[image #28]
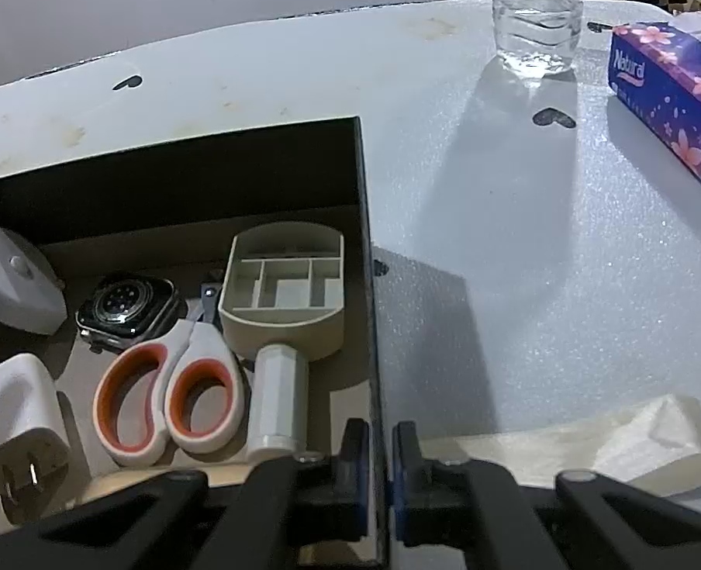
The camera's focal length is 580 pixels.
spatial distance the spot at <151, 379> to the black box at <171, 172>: 8.8 centimetres
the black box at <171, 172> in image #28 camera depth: 23.7 centimetres
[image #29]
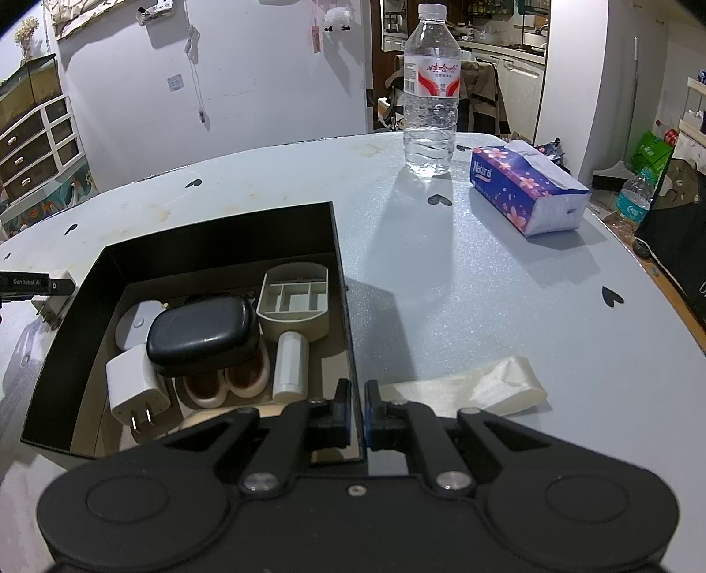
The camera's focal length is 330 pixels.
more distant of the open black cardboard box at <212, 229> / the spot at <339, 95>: the spot at <339, 95>
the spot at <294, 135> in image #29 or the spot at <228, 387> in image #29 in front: the spot at <228, 387> in image #29
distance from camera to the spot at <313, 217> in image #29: 22.3 centimetres
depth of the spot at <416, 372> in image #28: 21.6 centimetres
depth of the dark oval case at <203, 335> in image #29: 17.8 centimetres
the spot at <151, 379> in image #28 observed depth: 22.6 centimetres
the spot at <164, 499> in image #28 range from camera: 7.8 centimetres
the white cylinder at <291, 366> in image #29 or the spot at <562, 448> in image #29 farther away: the white cylinder at <291, 366> in image #29
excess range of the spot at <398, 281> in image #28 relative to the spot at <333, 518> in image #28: 16.7 centimetres
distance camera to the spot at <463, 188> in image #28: 29.3 centimetres
